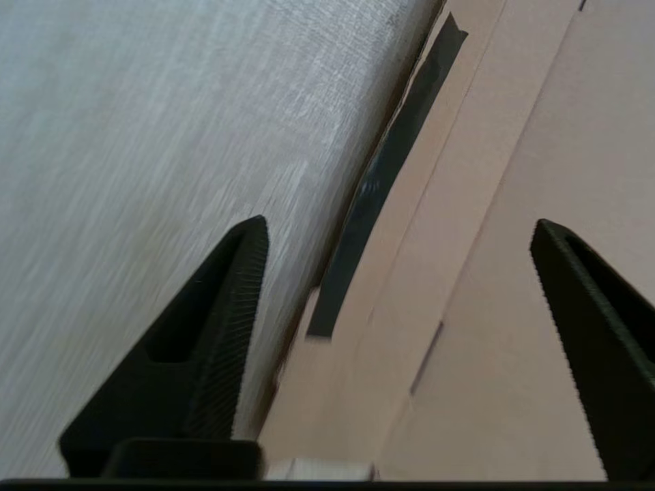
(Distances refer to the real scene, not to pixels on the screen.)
[request] What's the as-the-crow-flies distance from the point at (470, 121) to the point at (487, 307)?
[reply] 0.093 m or so.
[request] distance from the point at (170, 276) to the point at (461, 134)?
[reply] The distance is about 0.143 m.
[request] Next: depth of the point at (493, 325) minus depth of the point at (122, 87).
[reply] About 0.061 m further away.
[request] Judge whether the point at (461, 134) lies more than 0.09 m away from the camera. Yes or no?
[reply] Yes
[request] Give the 3D distance separating the point at (493, 325) and the point at (310, 213).
[reply] Roughly 0.111 m.
[request] Depth estimate for the point at (310, 213), please.
[reply] I'd say 0.196 m.
